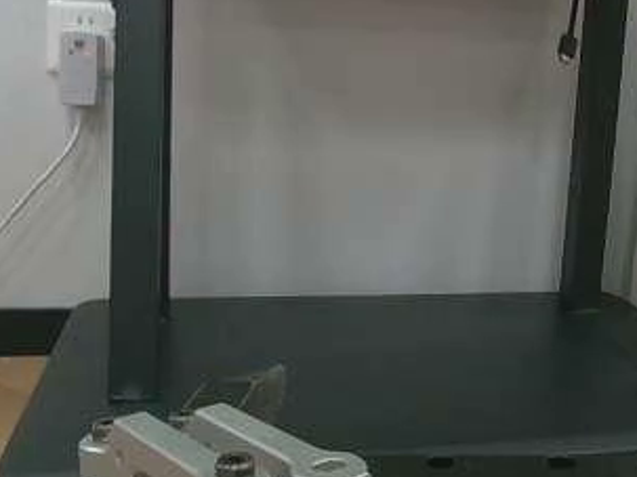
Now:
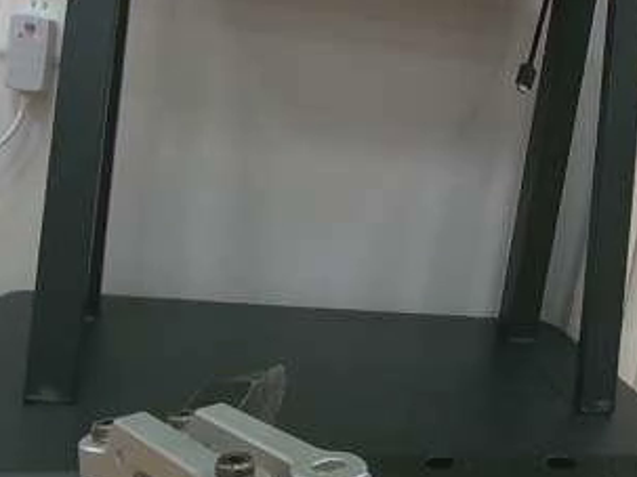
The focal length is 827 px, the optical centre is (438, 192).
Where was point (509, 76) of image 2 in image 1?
[551, 49]
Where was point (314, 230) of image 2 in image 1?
[369, 218]
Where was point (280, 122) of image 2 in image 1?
[327, 115]
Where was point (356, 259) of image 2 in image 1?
[413, 244]
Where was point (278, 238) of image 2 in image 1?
[335, 230]
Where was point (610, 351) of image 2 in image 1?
out of view
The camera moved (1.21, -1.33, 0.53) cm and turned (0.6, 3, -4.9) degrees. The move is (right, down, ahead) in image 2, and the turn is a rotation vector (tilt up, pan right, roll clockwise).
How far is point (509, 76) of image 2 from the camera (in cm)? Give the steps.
Same point in image 1: (551, 49)
Lens distortion: small
With the camera's turn undone = (551, 49) rotated by (-0.6, -3, 4.9) degrees = (518, 67)
Parallax in x = 518 - 509 = 9 px, too small to triangulate
Depth ≈ 110.5 cm
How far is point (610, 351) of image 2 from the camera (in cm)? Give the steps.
Same point in image 1: out of view, so can't triangulate
Depth ≈ 87.0 cm
